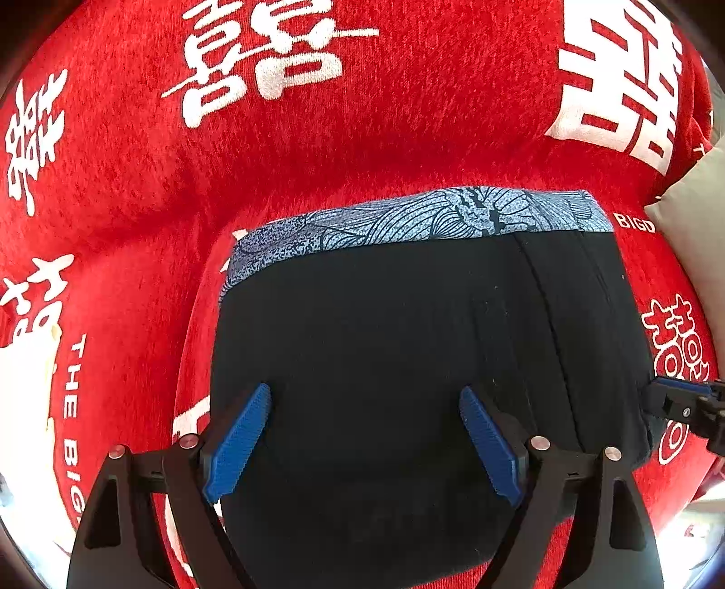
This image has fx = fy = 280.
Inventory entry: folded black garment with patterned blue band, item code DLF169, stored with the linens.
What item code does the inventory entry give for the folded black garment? Item code DLF169
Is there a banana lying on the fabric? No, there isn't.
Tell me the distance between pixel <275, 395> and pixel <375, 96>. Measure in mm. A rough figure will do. 222
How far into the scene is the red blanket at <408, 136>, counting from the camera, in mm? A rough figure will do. 216
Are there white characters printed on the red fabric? Yes, the red fabric has white characters printed on it.
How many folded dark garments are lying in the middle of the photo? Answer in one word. One
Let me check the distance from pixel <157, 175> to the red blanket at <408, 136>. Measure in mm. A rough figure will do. 246
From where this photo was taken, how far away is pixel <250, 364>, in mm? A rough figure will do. 121
